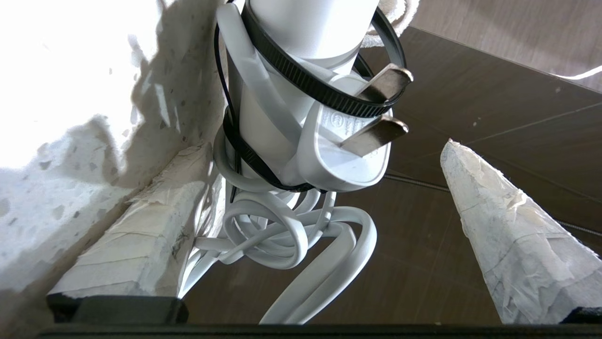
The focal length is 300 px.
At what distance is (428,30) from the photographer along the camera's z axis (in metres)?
0.30

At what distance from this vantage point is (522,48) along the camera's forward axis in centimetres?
29.1

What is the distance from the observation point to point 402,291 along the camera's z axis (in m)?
0.93

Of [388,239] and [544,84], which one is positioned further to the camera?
[388,239]

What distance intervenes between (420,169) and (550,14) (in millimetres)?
546

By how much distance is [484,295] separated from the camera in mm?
915

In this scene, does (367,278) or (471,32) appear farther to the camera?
(367,278)

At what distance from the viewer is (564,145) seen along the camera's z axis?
41.1 centimetres

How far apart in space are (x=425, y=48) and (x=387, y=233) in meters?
0.71

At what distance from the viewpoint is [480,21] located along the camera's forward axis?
290mm

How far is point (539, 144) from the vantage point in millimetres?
435

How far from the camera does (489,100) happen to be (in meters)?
0.38

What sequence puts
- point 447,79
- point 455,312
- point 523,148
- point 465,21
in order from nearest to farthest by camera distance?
point 465,21 → point 447,79 → point 523,148 → point 455,312

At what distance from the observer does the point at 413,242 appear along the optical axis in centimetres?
94.0

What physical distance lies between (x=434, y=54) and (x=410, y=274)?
2.528 feet

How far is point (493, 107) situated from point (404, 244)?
63.4 centimetres

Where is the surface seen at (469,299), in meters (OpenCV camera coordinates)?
(0.511, 0.390, 0.917)

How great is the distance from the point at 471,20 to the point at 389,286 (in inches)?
32.09

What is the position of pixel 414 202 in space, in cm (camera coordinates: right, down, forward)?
(35.3, 9.7, 95.0)

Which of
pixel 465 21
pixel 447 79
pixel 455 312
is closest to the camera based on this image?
pixel 465 21

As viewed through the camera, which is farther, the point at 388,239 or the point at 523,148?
the point at 388,239

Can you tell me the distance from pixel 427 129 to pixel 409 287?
0.59m

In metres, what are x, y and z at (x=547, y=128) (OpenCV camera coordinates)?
(0.317, -0.055, 0.387)
